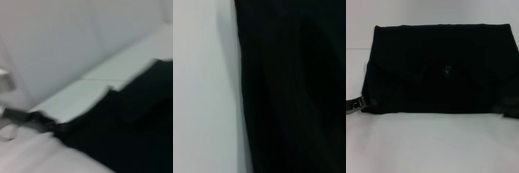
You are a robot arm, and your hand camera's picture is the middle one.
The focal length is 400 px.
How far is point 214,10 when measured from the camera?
262mm

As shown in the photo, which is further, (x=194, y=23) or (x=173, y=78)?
(x=194, y=23)

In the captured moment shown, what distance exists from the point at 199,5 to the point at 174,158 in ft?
0.359

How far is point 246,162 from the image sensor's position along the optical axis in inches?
8.06

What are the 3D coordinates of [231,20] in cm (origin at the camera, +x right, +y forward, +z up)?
(-1.8, 26.8, 4.3)

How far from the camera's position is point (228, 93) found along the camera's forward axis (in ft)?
0.740

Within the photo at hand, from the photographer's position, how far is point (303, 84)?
0.263 meters

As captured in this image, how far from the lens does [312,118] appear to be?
0.249m

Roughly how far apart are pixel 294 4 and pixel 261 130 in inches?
5.74

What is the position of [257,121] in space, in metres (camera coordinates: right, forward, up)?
(-0.001, 0.224, -0.019)

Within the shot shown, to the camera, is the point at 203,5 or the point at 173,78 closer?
the point at 173,78

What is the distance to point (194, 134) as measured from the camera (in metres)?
0.194

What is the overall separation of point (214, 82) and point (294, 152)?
5.8 centimetres

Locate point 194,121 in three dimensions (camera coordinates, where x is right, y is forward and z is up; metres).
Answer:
(-0.031, 0.199, -0.017)

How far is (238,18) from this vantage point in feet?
0.899

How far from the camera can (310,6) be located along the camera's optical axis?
1.161ft

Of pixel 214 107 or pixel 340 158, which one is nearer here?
pixel 214 107

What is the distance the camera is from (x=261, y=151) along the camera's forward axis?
0.698 ft

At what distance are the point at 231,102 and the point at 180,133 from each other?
0.137ft

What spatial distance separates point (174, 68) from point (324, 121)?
108 mm

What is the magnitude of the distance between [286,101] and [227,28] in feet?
0.207
